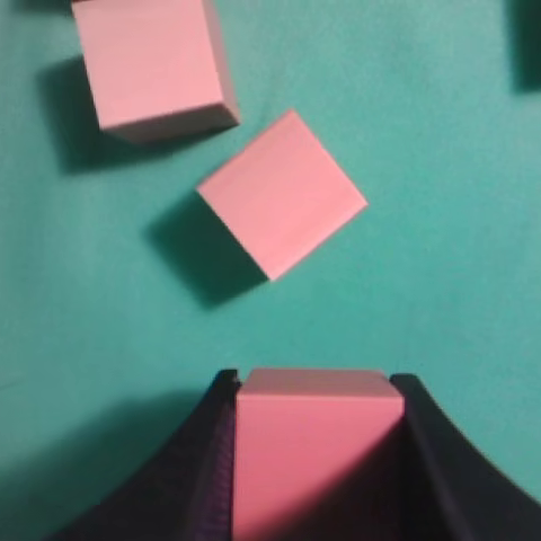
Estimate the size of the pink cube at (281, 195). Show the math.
True size ≈ 3.0 cm
Opposite edges: (234, 234), (330, 156)
Size in pixels = √((330 - 234)² + (234 - 156)²) = 124 px
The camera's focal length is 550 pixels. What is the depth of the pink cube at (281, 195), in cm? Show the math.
Distance from the camera = focal length × true size / size in pixels = 550 × 3.0 / 124 = 13.3 cm
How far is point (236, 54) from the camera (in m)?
0.161
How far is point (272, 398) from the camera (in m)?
0.096
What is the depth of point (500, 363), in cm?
16.5
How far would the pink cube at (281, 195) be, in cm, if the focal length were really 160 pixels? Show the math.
Distance from the camera = focal length × true size / size in pixels = 160 × 3.0 / 124 = 3.9 cm
